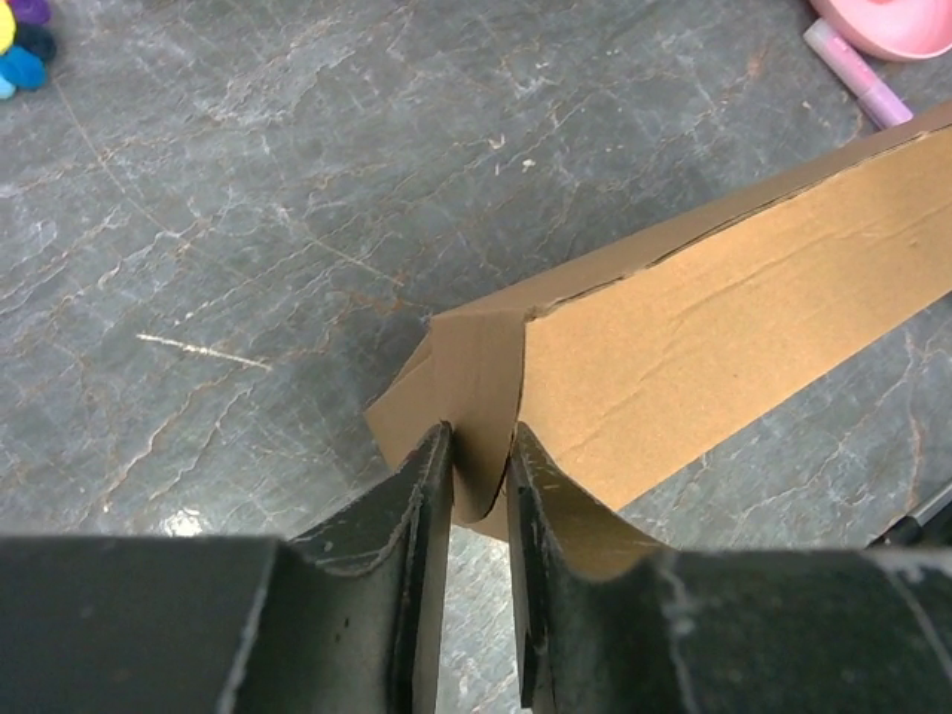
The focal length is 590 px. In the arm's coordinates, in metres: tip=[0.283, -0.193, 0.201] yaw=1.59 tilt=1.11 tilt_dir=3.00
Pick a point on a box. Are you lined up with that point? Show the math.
Box: pixel (643, 350)
Spot straight below the gripper: (473, 432)
Offset right in the image ≈ 0.049 m
Offset up in the image ≈ 0.024 m
Image right, in the arm's axes = (cos(yaw), sin(yaw)) = (cos(1.59), sin(1.59)) = (-0.019, 1.000)
Image up, in the arm's axes = (-sin(yaw), cos(yaw)) = (-1.000, -0.019)
Move = offset right * image right + offset up * image up = 0.049 * (-0.019, 1.000) + 0.024 * (-1.000, -0.019) = (-0.025, 0.049) m
Target = tip + move = (0.283, -0.193) + (-0.025, 0.049) = (0.258, -0.144) m
Distance to move = sqrt((-0.025)^2 + 0.049^2) = 0.055 m
Lined up (within 0.02 m)? 0.055 >= 0.02, so no
